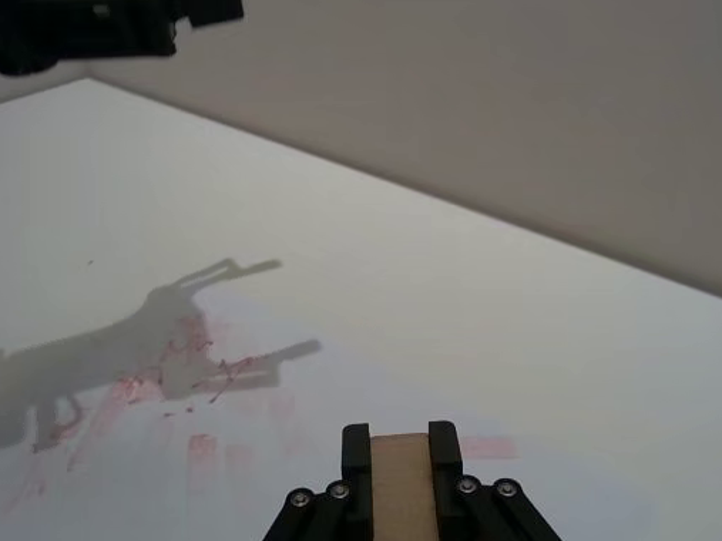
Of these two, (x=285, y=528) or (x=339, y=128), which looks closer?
(x=285, y=528)

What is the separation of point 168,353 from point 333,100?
261 millimetres

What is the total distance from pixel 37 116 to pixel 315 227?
358 millimetres

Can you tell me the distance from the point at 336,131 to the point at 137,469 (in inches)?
12.61

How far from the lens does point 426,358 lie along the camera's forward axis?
0.308 metres

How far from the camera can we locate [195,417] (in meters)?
0.290

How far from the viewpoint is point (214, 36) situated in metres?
0.528

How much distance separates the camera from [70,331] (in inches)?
13.46

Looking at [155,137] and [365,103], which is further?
[155,137]

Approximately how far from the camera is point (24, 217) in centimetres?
43.8

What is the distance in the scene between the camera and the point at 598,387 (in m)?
0.290

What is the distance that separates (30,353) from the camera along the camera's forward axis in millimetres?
331

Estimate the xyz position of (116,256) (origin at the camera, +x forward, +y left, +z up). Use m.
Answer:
(0.391, 0.167, 0.009)

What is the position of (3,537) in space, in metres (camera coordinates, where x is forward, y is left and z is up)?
(0.255, 0.162, -0.121)

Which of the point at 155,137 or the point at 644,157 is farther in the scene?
the point at 155,137

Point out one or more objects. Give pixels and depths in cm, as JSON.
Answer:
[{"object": "stamp", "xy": [405, 494], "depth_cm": 14.6}]

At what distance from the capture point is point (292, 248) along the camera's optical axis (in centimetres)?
39.0

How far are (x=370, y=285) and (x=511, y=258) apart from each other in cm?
10.0
